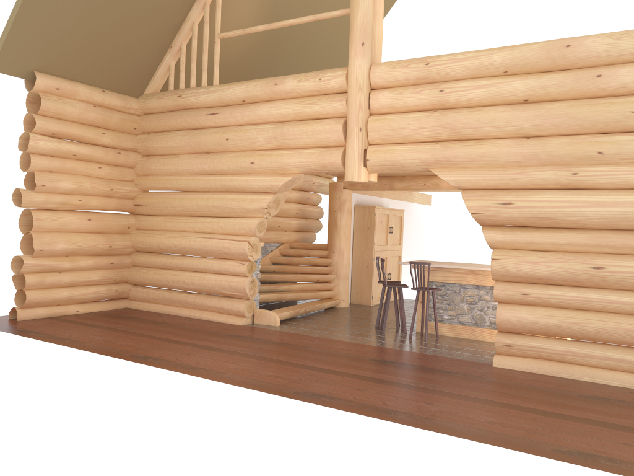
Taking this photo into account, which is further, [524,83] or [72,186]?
[72,186]

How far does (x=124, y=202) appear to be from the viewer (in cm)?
1142

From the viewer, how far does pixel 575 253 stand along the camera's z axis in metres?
7.26

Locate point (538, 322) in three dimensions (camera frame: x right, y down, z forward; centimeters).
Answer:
(298, 113, 736)

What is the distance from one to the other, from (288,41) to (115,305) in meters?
7.37

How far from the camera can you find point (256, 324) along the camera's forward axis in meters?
10.2

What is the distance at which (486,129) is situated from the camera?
7805mm

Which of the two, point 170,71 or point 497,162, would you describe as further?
point 170,71

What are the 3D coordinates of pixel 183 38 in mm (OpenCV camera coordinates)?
(-2687, -4022, 11059)

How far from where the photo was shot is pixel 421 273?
10009mm

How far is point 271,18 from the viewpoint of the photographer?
12475mm

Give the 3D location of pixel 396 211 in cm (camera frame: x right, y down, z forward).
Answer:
(207, -70, 1429)

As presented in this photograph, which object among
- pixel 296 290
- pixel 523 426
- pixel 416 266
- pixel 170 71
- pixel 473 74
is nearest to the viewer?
pixel 523 426

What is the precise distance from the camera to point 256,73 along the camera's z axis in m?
13.4

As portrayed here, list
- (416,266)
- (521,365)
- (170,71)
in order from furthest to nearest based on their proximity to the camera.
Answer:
(170,71)
(416,266)
(521,365)

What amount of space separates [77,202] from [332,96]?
207 inches

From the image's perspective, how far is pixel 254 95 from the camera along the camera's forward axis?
9.99 meters

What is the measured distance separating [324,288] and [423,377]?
229 inches

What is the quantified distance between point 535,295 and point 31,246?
28.4 feet

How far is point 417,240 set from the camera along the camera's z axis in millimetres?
17382

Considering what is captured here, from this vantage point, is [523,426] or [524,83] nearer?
[523,426]

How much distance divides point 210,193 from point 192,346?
348 centimetres

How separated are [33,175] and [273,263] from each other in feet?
17.4
